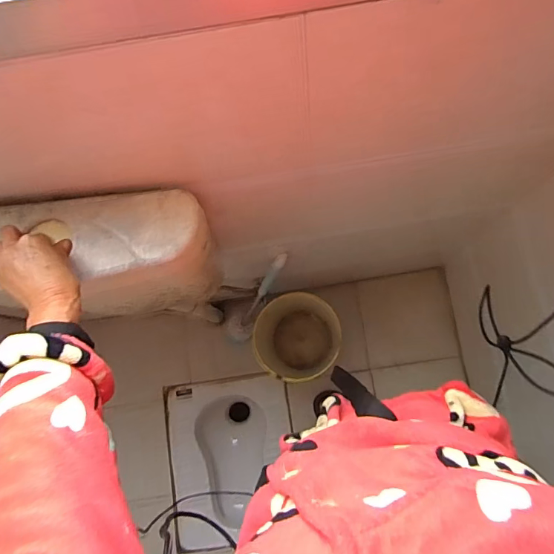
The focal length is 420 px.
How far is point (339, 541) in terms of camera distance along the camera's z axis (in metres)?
0.246

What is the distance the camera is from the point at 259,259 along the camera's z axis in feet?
4.147

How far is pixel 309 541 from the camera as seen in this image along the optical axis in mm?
275

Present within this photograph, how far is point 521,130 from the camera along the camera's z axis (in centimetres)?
79.6

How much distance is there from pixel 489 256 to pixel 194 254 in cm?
77.0

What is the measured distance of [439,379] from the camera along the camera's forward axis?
1440 mm

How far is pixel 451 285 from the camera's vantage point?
1445 millimetres

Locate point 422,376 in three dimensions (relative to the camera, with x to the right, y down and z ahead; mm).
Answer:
(508, 347, 1449)

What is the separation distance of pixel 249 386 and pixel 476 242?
40.71 inches

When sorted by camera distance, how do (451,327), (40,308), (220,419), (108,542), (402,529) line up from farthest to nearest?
(220,419), (451,327), (40,308), (108,542), (402,529)

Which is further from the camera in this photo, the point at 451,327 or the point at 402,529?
the point at 451,327

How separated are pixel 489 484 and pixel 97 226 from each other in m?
0.524

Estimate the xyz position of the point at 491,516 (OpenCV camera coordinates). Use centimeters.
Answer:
(12.5, 13.9, 23.8)

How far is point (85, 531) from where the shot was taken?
0.998ft

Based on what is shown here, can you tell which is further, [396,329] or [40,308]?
[396,329]

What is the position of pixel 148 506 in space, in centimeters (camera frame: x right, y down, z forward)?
(-43.9, 78.8, 147.2)

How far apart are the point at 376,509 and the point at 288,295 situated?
1.013 m

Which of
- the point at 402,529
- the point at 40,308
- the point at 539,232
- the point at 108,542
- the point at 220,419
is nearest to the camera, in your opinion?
the point at 402,529

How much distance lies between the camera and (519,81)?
0.764 meters

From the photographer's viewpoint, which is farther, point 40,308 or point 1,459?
point 40,308

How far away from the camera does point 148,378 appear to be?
1542 mm

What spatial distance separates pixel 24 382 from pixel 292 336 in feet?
3.821

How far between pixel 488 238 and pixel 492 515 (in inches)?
34.97
